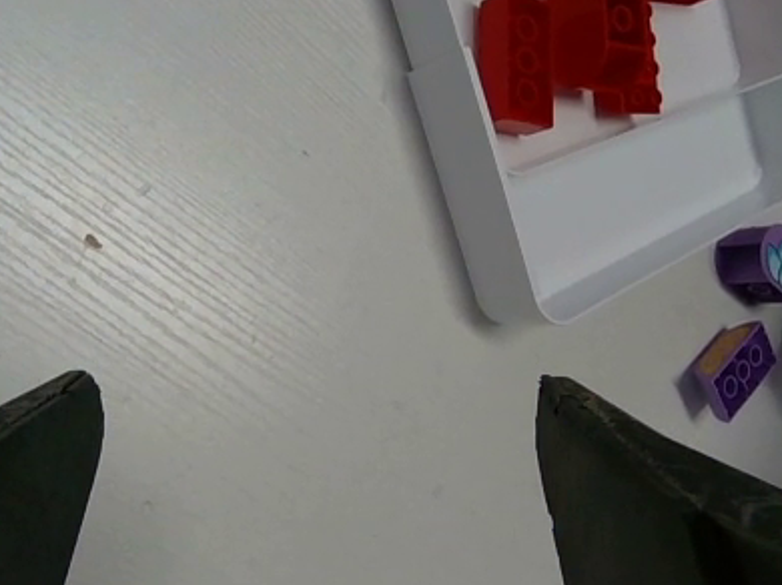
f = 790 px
Moving the small purple brick at (734,361) over to the white tray at (584,207) requires a horizontal shift in the frame to the left.
The answer for where the small purple brick at (734,361) is vertically in the image relative to the white tray at (584,207) is down.
